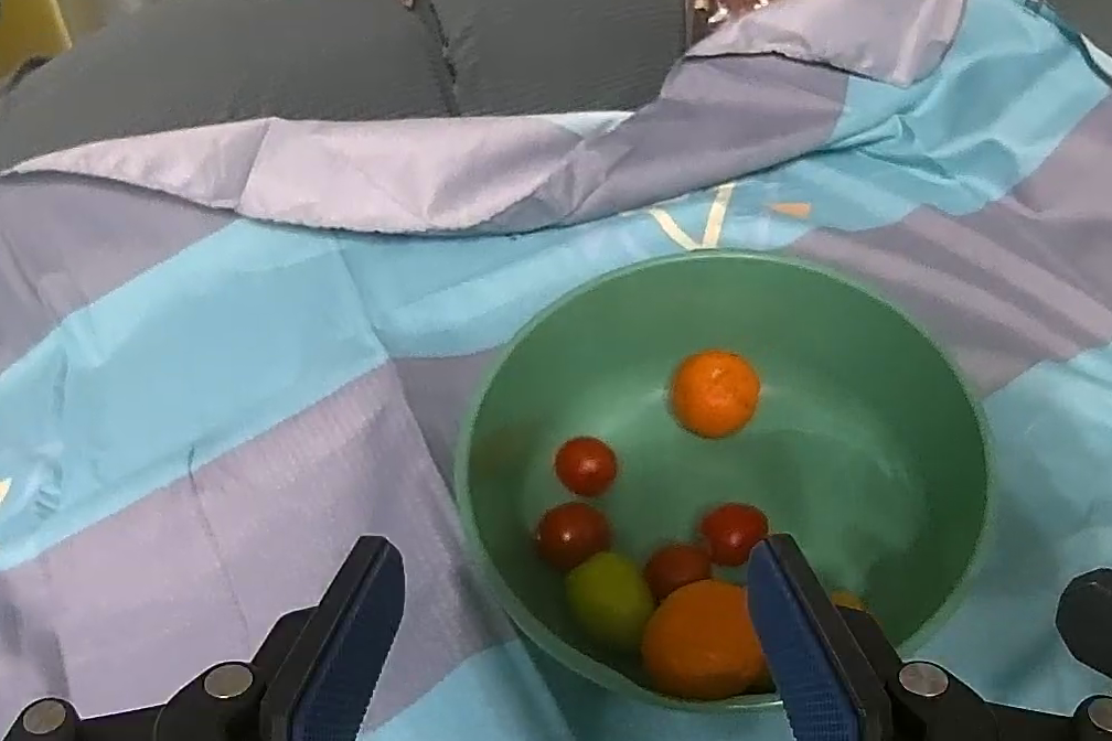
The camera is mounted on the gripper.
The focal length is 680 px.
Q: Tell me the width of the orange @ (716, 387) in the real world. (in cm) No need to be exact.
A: Approximately 4 cm.
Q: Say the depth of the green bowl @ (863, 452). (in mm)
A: I'd estimate 309 mm.
